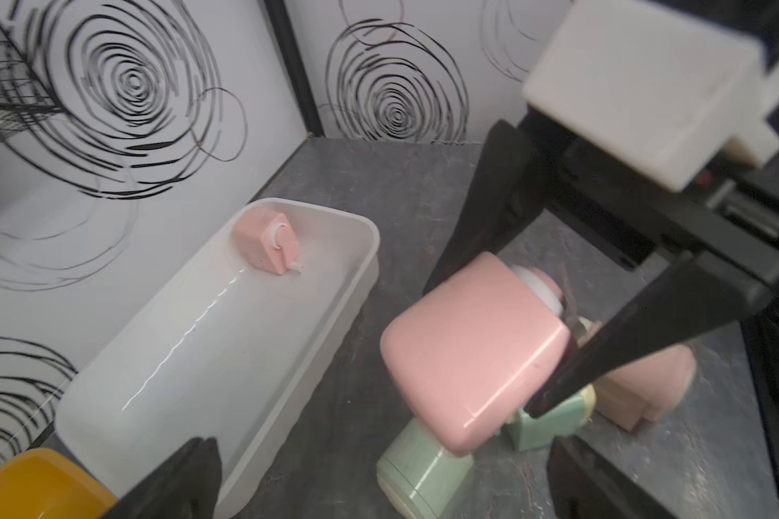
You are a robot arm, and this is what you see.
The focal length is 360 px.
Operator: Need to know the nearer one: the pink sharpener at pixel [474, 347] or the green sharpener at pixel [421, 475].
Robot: pink sharpener
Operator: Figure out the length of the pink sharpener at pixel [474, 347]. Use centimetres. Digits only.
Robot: 7.3
